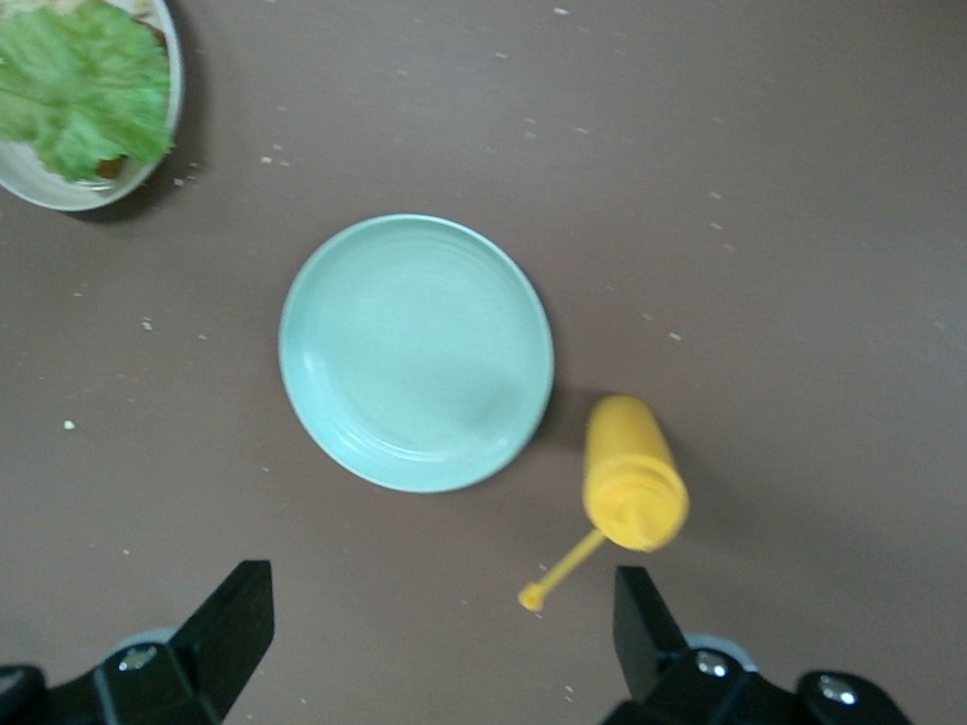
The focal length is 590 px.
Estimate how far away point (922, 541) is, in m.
0.393
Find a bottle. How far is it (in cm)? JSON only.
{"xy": [635, 472], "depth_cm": 27.7}
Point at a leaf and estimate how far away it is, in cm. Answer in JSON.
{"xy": [83, 83], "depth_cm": 40.9}
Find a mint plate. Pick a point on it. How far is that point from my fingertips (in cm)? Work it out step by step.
Where the fingertips would meet: pixel (448, 577), depth ≈ 16.4 cm
Mint plate: pixel (416, 351), depth ≈ 43.1 cm
Forward = object depth - fingertip depth = 43.1 - 16.4 = 26.7 cm
Right of the fingertips ≈ -4.2 cm
Down from the fingertips ≈ -7.0 cm
Straight-line distance = √(forward² + right² + down²) = √(26.7² + (-4.2)² + (-7.0)²) = 27.9 cm
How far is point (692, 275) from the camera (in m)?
0.390
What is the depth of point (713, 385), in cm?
40.1
